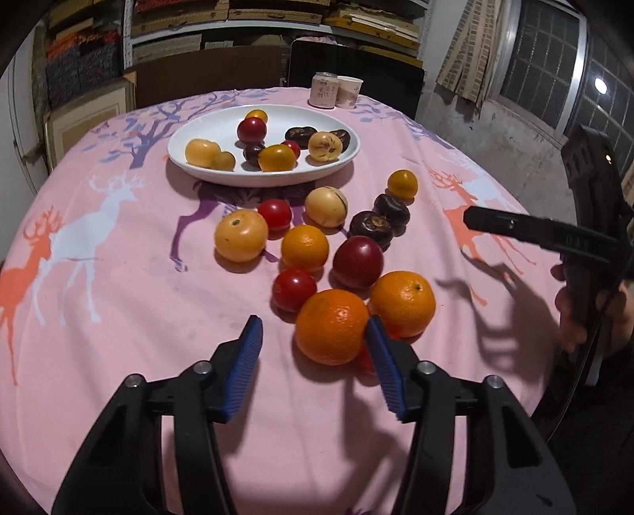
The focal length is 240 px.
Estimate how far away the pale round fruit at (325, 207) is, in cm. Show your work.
Real span: about 3.8 cm
Edge pixels: (304, 207), (347, 207)
Span in pixels = 347 - 304 = 43 px
Depth = focal length * real span / span in pixels = 240 * 3.8 / 43 = 21.2 cm
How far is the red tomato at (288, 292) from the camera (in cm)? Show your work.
Real span: about 2.9 cm
Edge pixels: (276, 306), (307, 272)
Span in pixels = sqrt((307 - 276)^2 + (306 - 272)^2) = 46 px
Depth = focal length * real span / span in pixels = 240 * 2.9 / 46 = 15.1 cm
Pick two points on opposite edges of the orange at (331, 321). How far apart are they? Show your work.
Real span: about 4.3 cm
Edge pixels: (323, 364), (338, 289)
Span in pixels = sqrt((338 - 323)^2 + (364 - 289)^2) = 76 px
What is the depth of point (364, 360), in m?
0.131
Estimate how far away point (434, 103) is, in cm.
136.2
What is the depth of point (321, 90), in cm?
46.8
